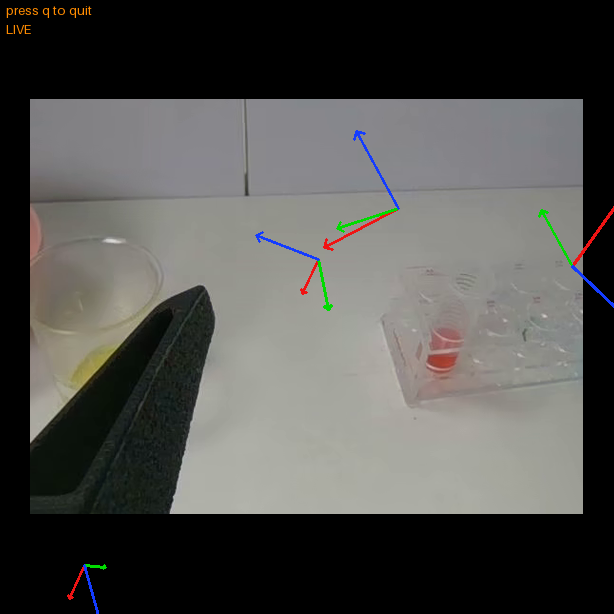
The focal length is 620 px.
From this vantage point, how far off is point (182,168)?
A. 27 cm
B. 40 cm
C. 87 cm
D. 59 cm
D
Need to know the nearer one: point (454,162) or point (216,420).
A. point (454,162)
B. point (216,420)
B
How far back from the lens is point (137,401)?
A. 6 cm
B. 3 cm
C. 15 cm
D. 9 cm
D
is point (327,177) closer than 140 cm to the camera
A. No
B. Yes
B
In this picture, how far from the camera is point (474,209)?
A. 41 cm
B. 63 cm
B
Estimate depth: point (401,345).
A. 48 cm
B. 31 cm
A
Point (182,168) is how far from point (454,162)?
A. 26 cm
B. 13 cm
A
